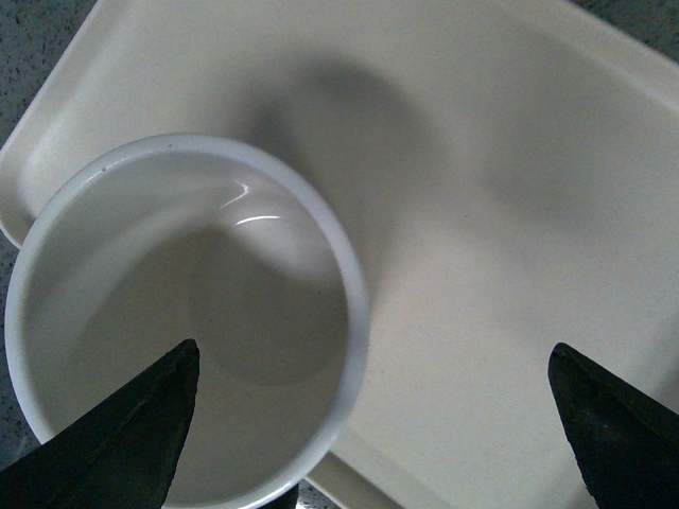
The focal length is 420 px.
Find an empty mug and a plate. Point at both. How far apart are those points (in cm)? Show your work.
Empty mug: at (181, 319), depth ~ 17.2 cm
Plate: at (509, 212), depth ~ 16.8 cm
Gap in the image plane ~ 13.9 cm
Depth gap = 17.2 - 16.8 = 0.4 cm
Straight-line distance = sqrt(gap in the image plane**2 + depth gap**2) = sqrt(13.9**2 + 0.4**2) = 13.9 cm
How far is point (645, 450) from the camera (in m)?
0.07
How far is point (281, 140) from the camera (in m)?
0.18
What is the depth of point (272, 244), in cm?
17.6
